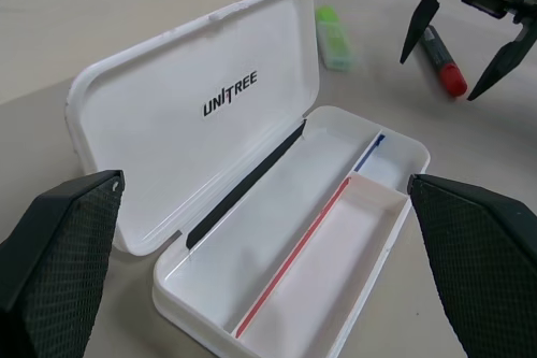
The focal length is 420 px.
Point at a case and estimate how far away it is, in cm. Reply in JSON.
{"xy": [277, 205], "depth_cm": 21.9}
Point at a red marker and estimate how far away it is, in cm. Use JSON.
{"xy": [449, 74], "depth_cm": 33.9}
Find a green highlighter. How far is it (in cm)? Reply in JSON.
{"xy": [332, 39], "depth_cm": 37.2}
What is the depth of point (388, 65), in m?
0.366
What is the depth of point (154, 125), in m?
0.151
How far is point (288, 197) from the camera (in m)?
0.225
